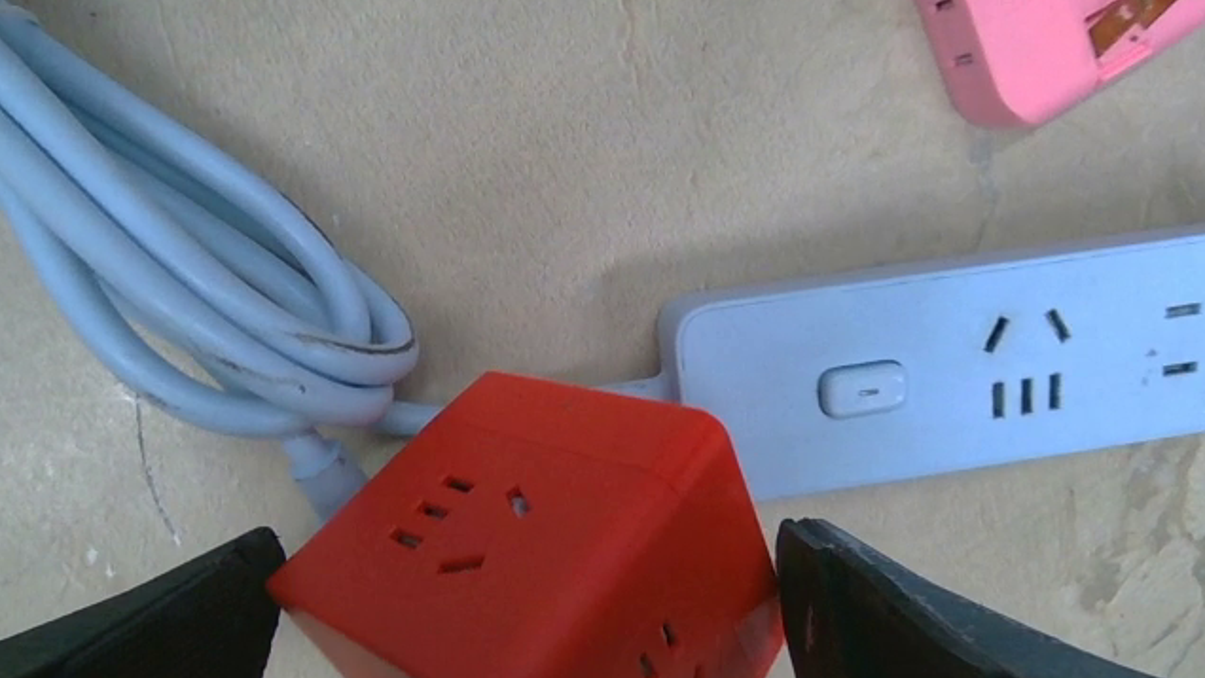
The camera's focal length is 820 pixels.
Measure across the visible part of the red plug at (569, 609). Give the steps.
Physical size ~ 8.0 cm
Edges: (287, 609), (775, 609)
Size in pixels = 775 - 287 = 488 px
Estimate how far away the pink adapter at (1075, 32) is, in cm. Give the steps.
Physical size ~ 5.8 cm
Edges: (927, 32), (1188, 32)
Size in pixels = 1188 - 927 = 261 px
Depth = focal length * physical size / size in pixels = 820 * 5.8 / 261 = 18.2 cm
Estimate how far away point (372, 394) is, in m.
0.14
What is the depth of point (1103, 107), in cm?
20.0
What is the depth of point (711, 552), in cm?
12.4
